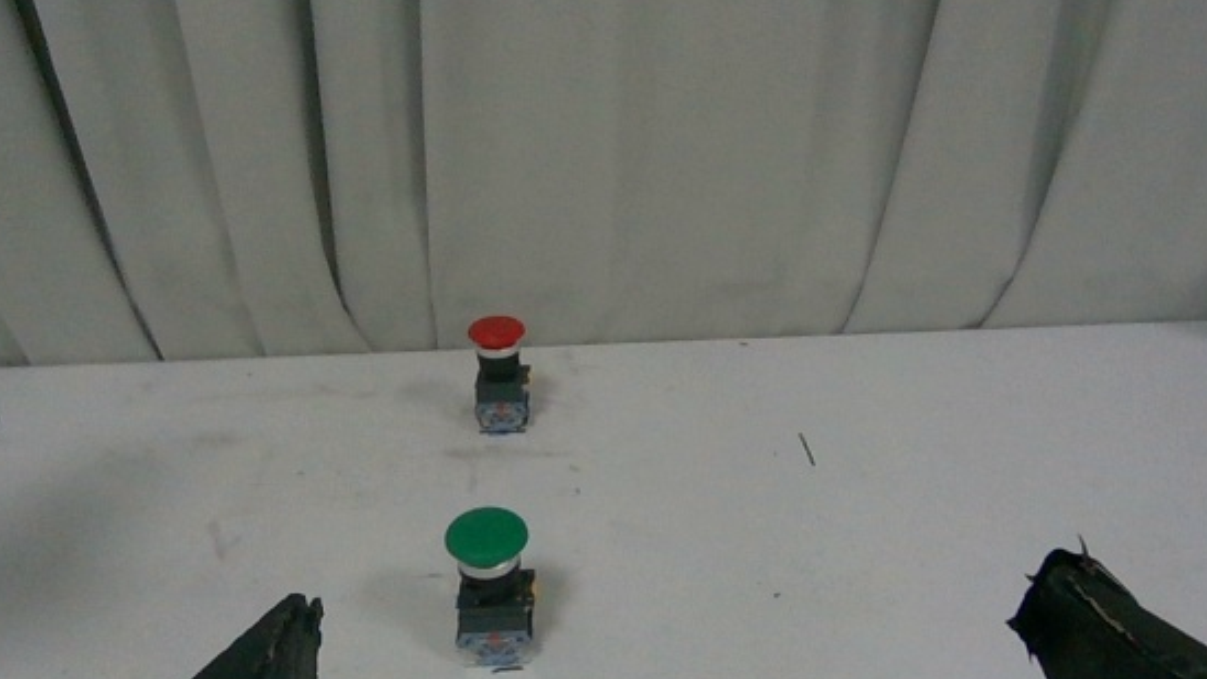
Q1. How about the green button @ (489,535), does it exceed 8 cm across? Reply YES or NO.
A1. NO.

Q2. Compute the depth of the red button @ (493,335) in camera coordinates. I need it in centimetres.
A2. 58 cm.

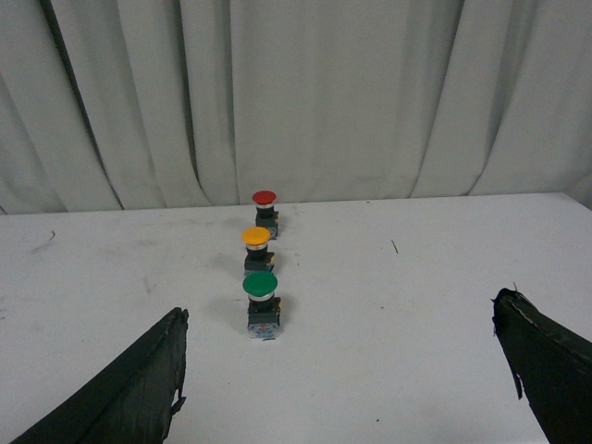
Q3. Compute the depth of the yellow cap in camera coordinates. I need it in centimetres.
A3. 48 cm.

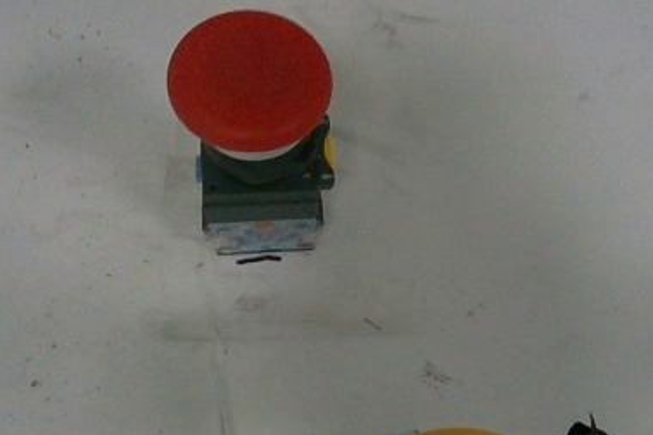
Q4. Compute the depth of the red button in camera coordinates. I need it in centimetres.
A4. 16 cm.

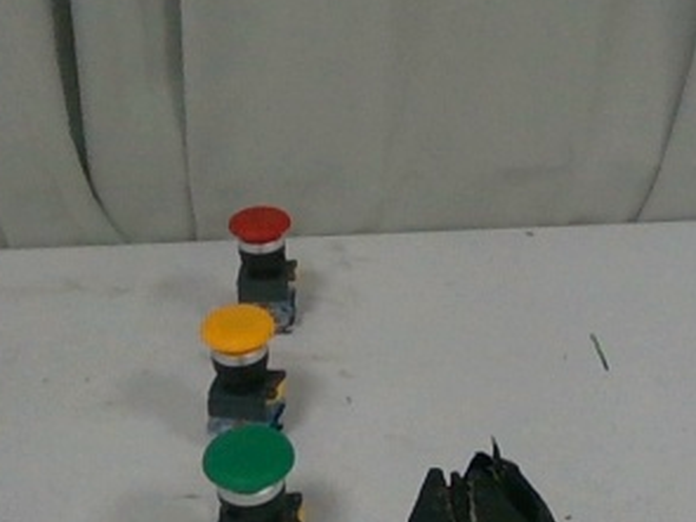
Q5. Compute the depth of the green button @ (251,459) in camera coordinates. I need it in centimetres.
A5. 39 cm.

